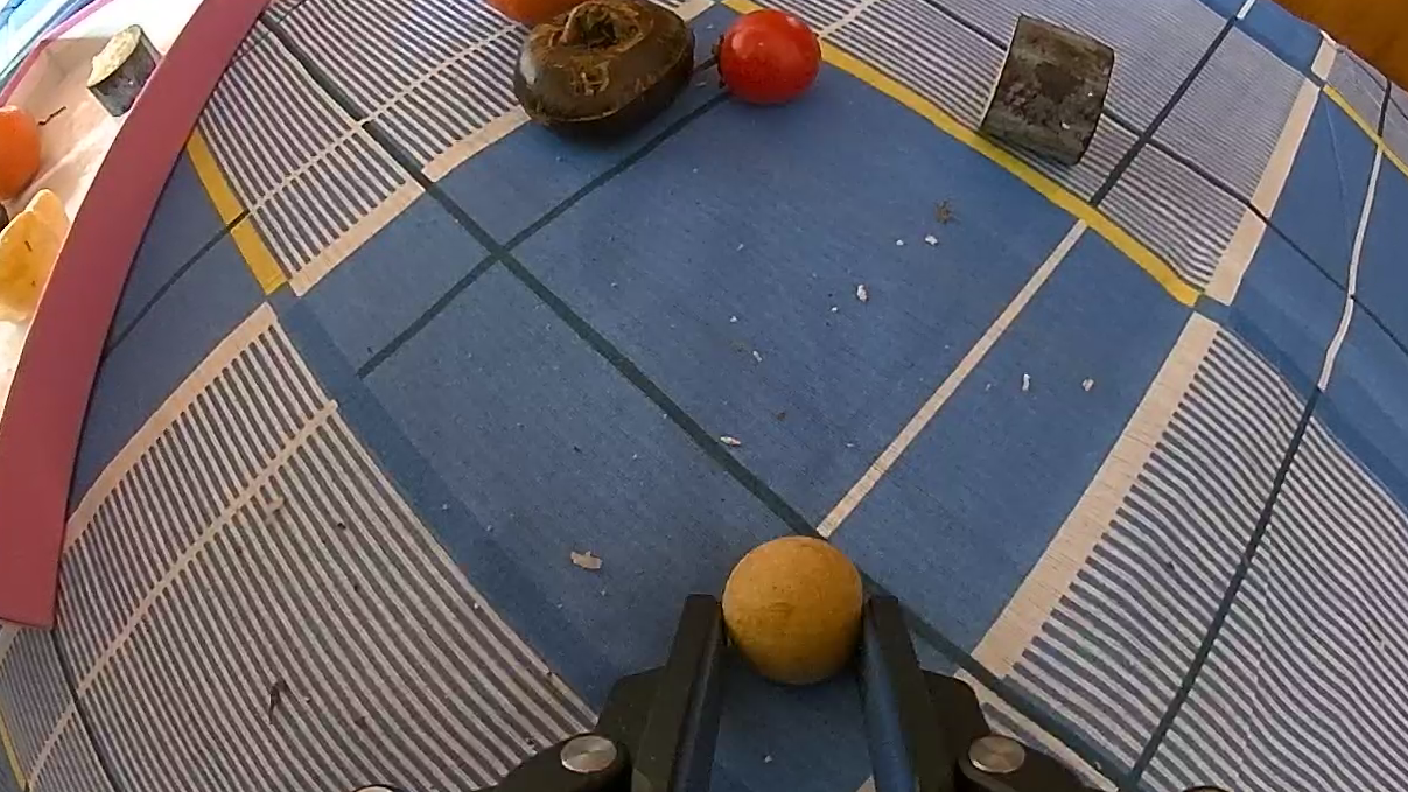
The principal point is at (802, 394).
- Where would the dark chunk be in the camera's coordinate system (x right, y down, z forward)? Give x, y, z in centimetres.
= (6.3, -8.2, 15.2)
